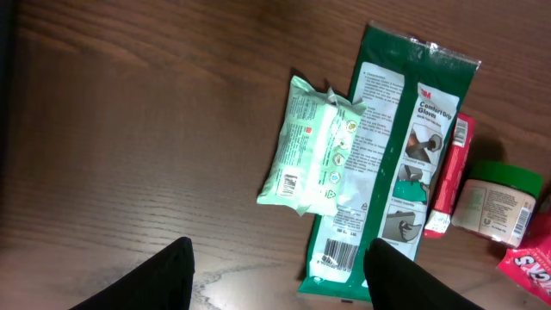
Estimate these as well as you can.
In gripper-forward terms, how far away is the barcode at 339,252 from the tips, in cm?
I'd say 15.6 cm.
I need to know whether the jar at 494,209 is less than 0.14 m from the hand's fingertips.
no
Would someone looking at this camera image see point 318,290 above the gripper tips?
No.
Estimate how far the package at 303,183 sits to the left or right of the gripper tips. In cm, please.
Around 2.6 cm to the right.
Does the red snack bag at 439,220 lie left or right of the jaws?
Right.
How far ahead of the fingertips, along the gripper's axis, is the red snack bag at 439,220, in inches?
7.8 in or so.
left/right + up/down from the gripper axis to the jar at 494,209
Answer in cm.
To line the gripper up with the jar at 494,209 in its own frame, it should move 23.3 cm to the right and 11.1 cm down.
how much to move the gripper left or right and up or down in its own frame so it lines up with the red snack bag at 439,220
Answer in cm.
Shift 19.6 cm to the right and 14.8 cm down.
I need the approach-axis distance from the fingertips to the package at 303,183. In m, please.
0.168 m forward.
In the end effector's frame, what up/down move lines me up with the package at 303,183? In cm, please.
The gripper's vertical error to the package at 303,183, expressed in its own frame, is 7.6 cm down.
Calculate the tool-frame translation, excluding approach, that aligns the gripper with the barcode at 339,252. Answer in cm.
In the gripper's own frame, pointing the fingers straight at the barcode at 339,252 calls for a shift of 6.7 cm to the right and 15.7 cm down.
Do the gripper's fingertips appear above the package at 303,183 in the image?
No.
